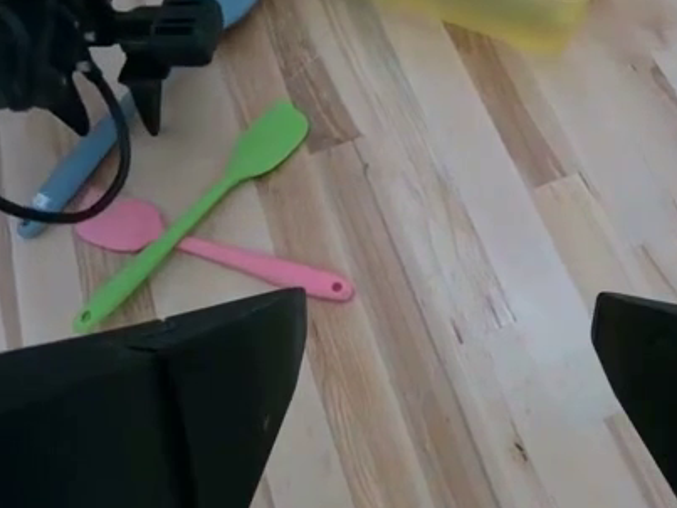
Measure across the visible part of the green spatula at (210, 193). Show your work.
True size ≈ 20.6 cm
Opposite edges: (73, 320), (299, 113)
Size in the image = √((299 - 73)² + (320 - 113)²) = 306 px
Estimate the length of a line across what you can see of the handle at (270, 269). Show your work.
True size ≈ 12.4 cm
Opposite edges: (180, 244), (353, 293)
Size in the image = √((353 - 180)² + (293 - 244)²) = 180 px
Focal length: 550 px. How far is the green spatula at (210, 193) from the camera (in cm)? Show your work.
Depth = focal length · true size / size in the image = 550 · 20.6 / 306 = 37.0 cm
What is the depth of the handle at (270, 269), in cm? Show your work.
Depth = focal length · true size / size in the image = 550 · 12.4 / 180 = 37.9 cm
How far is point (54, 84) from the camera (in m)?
0.285
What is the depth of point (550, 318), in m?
0.343
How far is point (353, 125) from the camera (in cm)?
40.0
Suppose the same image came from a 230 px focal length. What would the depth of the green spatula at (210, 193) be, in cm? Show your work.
Depth = focal length · true size / size in the image = 230 · 20.6 / 306 = 15.5 cm
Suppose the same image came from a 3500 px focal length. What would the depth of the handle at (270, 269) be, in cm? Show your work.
Depth = focal length · true size / size in the image = 3500 · 12.4 / 180 = 241.1 cm
